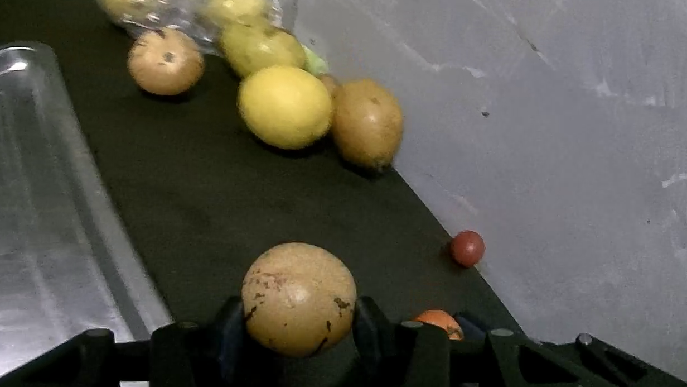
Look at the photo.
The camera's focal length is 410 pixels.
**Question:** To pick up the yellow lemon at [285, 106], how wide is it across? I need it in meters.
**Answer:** Approximately 0.057 meters.

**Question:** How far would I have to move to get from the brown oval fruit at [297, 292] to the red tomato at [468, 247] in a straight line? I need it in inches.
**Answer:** About 6.6 inches.

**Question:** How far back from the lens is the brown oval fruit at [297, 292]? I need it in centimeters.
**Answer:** Roughly 14.2 centimeters from the viewpoint.

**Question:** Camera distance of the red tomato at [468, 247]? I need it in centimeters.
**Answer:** It's roughly 26.4 centimeters from the lens.

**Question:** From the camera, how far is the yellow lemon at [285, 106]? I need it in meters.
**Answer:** The camera is 0.252 meters from the yellow lemon at [285, 106].

